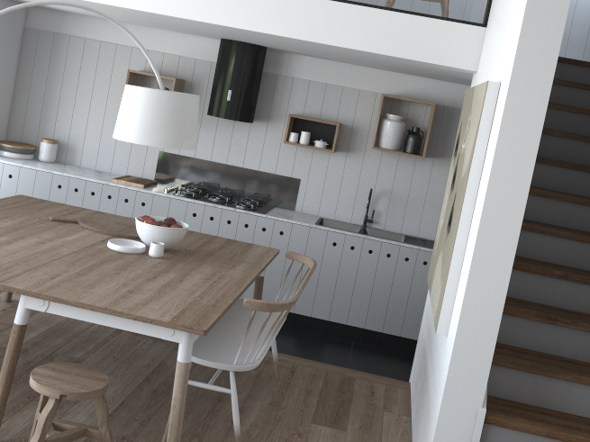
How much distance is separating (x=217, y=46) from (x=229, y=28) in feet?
5.97

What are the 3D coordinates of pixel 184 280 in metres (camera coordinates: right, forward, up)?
(-0.57, 4.11, -0.30)

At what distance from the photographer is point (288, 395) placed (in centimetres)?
490

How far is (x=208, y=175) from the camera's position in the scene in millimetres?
7328

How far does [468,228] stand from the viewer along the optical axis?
375cm

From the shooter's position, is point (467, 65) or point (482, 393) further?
point (467, 65)

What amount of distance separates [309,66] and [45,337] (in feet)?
11.1

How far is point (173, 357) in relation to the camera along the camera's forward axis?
16.9 feet

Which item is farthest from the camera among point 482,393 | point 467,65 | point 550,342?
point 467,65

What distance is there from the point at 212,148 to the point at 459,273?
3.94 m

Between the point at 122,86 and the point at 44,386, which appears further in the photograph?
the point at 122,86

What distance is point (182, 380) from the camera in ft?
11.4

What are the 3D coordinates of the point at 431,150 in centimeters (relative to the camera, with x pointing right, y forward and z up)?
(121, 703, 62)

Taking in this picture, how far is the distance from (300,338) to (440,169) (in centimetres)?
194

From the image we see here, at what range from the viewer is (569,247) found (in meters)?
4.50

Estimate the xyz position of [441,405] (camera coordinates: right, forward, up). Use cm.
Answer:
(65, 356, -81)

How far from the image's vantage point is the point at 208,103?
23.8ft

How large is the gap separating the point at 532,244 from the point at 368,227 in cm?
271

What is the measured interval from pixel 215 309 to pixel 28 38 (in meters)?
4.75

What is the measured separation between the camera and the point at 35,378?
10.9 ft

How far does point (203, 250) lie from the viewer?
489cm

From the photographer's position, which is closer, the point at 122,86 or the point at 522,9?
the point at 522,9

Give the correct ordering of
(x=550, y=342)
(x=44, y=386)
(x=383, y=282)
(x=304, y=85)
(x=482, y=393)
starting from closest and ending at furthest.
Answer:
1. (x=44, y=386)
2. (x=482, y=393)
3. (x=550, y=342)
4. (x=383, y=282)
5. (x=304, y=85)
